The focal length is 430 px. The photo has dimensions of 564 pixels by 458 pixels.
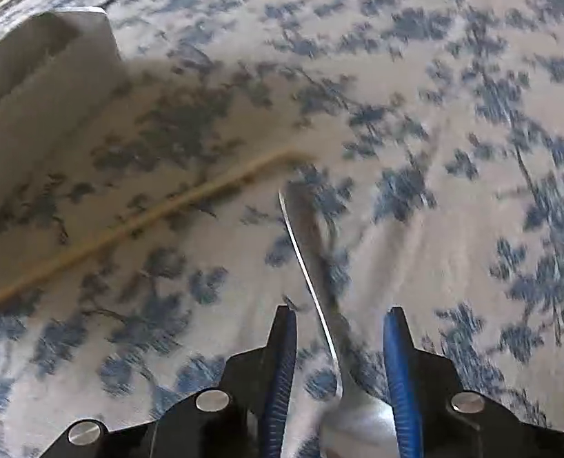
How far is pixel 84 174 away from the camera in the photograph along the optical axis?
0.232 meters

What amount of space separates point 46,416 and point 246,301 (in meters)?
0.103

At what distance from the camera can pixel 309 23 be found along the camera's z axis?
12.09 inches

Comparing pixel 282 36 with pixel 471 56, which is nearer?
pixel 471 56

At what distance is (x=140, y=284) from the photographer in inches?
7.15

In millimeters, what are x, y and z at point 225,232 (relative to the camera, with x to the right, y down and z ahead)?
(-26, 1, 193)

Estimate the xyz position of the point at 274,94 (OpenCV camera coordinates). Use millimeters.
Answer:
(-6, -82, 252)

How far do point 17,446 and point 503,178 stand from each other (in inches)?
10.31

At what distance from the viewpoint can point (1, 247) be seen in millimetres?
207

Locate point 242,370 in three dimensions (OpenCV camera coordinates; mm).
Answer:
(-10, 32, 94)

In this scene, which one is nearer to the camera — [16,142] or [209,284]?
[209,284]

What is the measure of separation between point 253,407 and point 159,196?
15.2 cm

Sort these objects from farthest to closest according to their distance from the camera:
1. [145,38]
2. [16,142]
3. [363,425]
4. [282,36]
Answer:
[145,38] > [282,36] > [16,142] > [363,425]

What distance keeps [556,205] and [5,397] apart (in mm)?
278

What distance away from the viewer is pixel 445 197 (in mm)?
189

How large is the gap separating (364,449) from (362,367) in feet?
0.101

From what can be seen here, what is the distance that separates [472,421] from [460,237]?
0.393ft

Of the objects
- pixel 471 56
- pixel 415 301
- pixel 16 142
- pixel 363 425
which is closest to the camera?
pixel 363 425

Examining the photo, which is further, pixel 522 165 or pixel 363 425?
pixel 522 165

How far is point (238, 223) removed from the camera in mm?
195

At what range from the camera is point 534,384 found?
0.131 m

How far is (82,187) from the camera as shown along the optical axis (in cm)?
22.6

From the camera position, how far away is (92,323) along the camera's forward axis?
0.172 m
